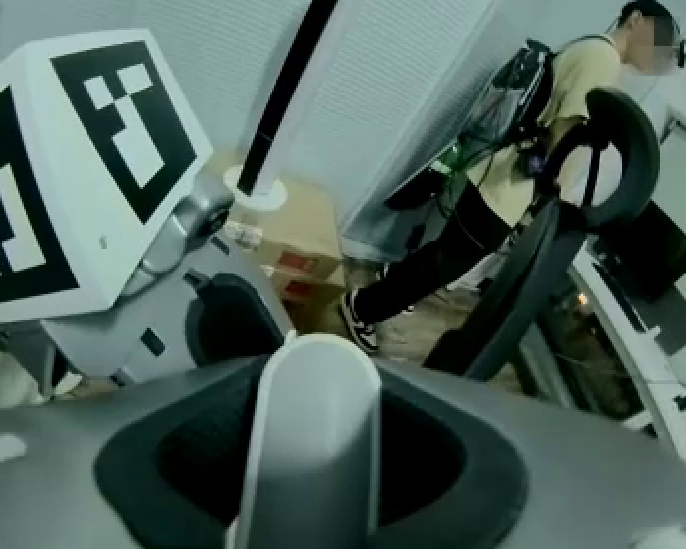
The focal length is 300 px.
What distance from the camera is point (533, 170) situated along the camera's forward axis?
2.752 ft

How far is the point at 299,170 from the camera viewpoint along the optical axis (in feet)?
4.080

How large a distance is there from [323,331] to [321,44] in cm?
108.2

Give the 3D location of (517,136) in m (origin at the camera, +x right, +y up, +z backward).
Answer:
(0.581, 0.423, -0.845)

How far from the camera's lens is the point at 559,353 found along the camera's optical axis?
209.8cm

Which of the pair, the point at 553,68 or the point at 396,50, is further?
the point at 396,50

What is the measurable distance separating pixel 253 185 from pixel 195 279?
0.903 meters

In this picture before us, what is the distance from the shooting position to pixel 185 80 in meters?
0.845

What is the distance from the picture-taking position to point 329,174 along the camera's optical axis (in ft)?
4.231

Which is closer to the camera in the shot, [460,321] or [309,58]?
[309,58]

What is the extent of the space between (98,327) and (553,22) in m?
1.614

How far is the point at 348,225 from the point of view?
155.5 cm

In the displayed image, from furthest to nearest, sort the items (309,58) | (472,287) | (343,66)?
(472,287)
(343,66)
(309,58)

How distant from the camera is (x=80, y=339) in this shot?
0.082m

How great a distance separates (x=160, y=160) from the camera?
0.293 feet

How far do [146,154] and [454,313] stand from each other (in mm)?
1957

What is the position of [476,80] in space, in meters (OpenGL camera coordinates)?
(0.574, 0.772, -1.033)

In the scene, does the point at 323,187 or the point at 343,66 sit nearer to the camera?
the point at 343,66

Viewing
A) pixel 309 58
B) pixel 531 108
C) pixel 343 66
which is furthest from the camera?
pixel 343 66

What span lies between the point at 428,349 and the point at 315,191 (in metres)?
0.987

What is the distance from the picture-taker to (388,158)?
1271 millimetres

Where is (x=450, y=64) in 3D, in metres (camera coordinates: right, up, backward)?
(0.443, 0.796, -0.968)

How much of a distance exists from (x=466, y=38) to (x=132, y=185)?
1301 millimetres
